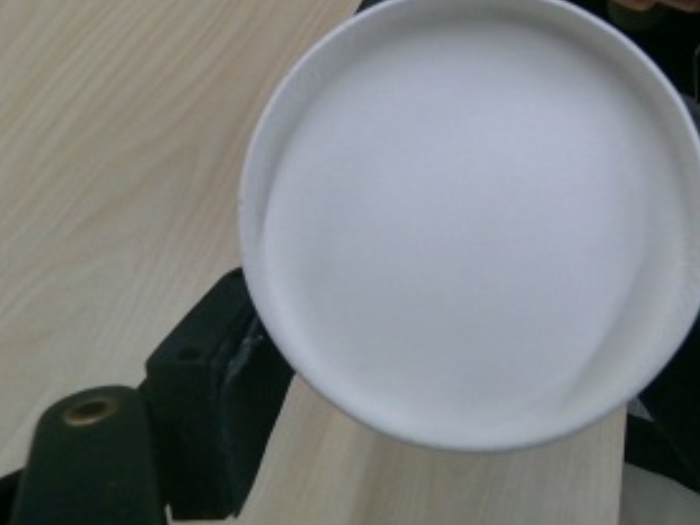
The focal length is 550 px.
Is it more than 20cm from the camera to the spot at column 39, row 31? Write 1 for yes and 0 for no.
1

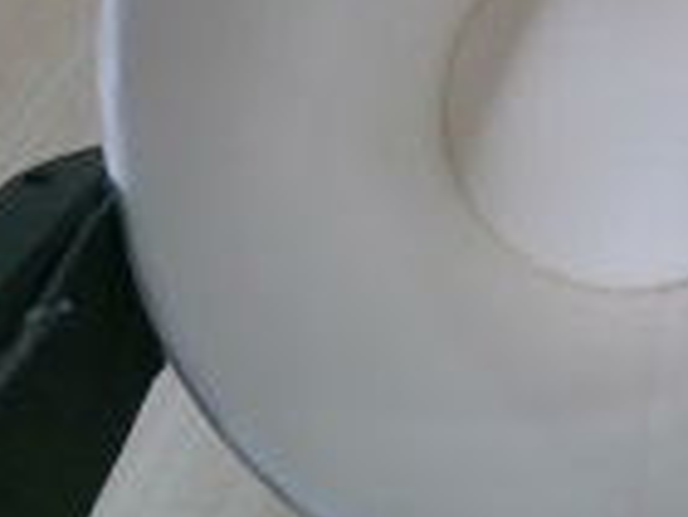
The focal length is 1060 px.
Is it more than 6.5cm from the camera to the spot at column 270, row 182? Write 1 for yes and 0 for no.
1

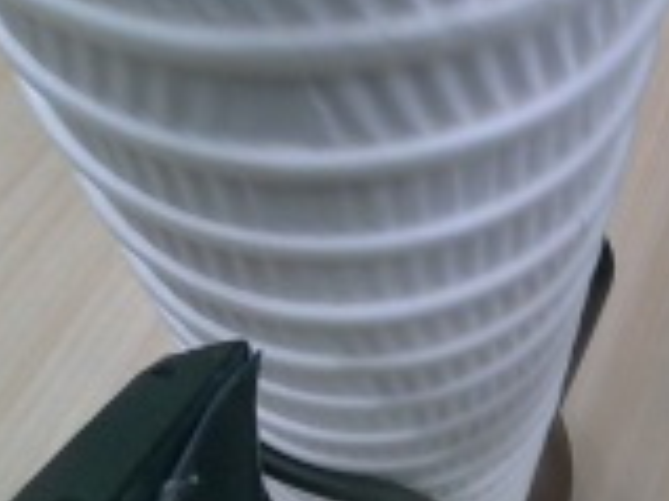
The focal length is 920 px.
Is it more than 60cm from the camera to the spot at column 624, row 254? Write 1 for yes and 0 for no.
0

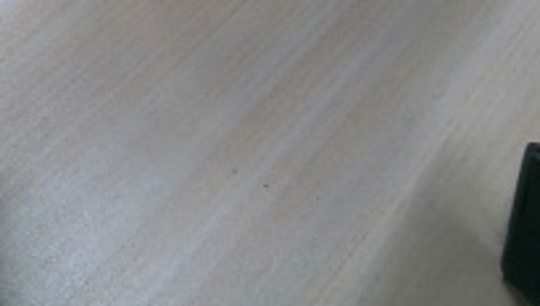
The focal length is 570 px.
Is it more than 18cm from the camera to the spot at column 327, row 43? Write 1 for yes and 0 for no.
0

